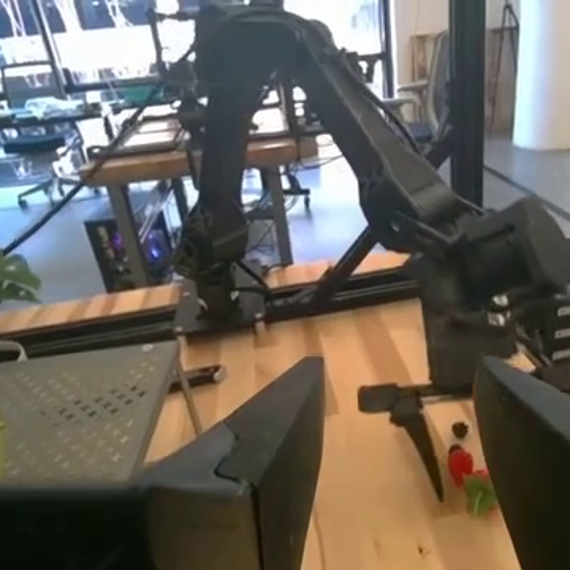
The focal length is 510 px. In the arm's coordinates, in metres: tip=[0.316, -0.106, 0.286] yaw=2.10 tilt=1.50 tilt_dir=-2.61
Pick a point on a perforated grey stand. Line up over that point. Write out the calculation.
Perforated grey stand: pixel (78, 401)
Spot straight below the gripper: below the picture
Offset right in the picture ≈ -0.237 m
Offset up in the picture ≈ 0.224 m
Picture right, in the arm's axes = (cos(yaw), sin(yaw)) = (cos(2.10), sin(2.10)) = (-0.505, 0.863)
Picture up, in the arm's axes = (-sin(yaw), cos(yaw)) = (-0.863, -0.505)
Move = offset right × picture right + offset up × picture up = -0.237 × (-0.505, 0.863) + 0.224 × (-0.863, -0.505) = (-0.074, -0.318) m
Target = tip + move = (0.316, -0.106) + (-0.074, -0.318) = (0.242, -0.424) m
Distance to move = √((-0.074)² + (-0.318)²) = 0.326 m
Lined up before moving (within 0.02 m)? 0.326 ≥ 0.02, so no
